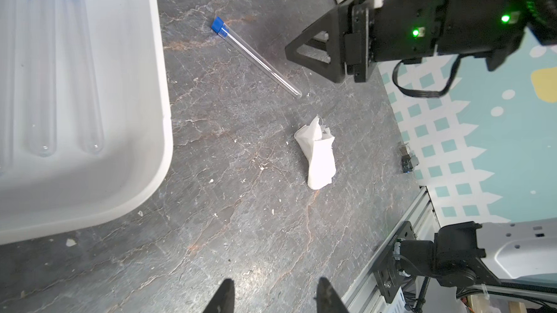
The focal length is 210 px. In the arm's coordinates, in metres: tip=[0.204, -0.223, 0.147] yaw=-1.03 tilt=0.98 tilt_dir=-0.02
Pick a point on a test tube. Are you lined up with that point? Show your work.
Test tube: at (219, 27)
Where the gripper would land if lowered vertically: (183, 267)
Gap right in the image ≈ 0.009 m
Gap up in the image ≈ 0.273 m
Image right, in the arm's axes = (cos(yaw), sin(yaw)) = (cos(-1.03), sin(-1.03)) = (0.515, -0.857)
Image up, in the arm's axes = (-sin(yaw), cos(yaw)) = (0.857, 0.515)
Move = gap right × image right + gap up × image up = 0.009 × (0.515, -0.857) + 0.273 × (0.857, 0.515) = (0.239, 0.133) m
New position = tip + move = (0.204, -0.223) + (0.239, 0.133) = (0.443, -0.090) m
Distance to move = √(0.239² + 0.133²) = 0.274 m
Lined up (within 0.02 m)? 0.274 ≥ 0.02, so no
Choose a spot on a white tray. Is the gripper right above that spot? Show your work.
White tray: at (71, 190)
Where the gripper would land if lowered vertically: (183, 267)
Gap right in the image ≈ -0.089 m
Gap up in the image ≈ 0.054 m
Image right, in the arm's axes = (cos(yaw), sin(yaw)) = (cos(-1.03), sin(-1.03)) = (0.515, -0.857)
Image up, in the arm's axes = (-sin(yaw), cos(yaw)) = (0.857, 0.515)
Move = gap right × image right + gap up × image up = -0.089 × (0.515, -0.857) + 0.054 × (0.857, 0.515) = (0.000, 0.104) m
New position = tip + move = (0.204, -0.223) + (0.000, 0.104) = (0.204, -0.119) m
Distance to move = √(0.000² + 0.104²) = 0.104 m
Lined up (within 0.02 m)? 0.104 ≥ 0.02, so no
